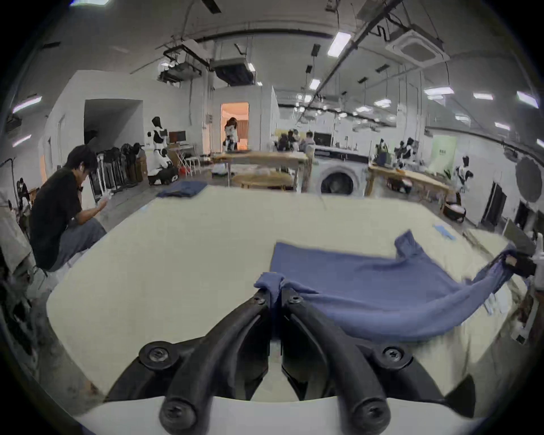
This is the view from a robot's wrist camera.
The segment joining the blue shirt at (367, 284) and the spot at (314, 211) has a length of 46.4 centimeters.
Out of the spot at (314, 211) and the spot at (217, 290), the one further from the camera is the spot at (314, 211).
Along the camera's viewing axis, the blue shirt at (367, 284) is 37.4 centimeters out.
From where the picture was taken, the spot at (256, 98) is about 502.3 centimeters away.
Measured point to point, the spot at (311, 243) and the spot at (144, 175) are 496.9 centimeters apart.
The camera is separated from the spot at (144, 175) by 355.0 centimeters.
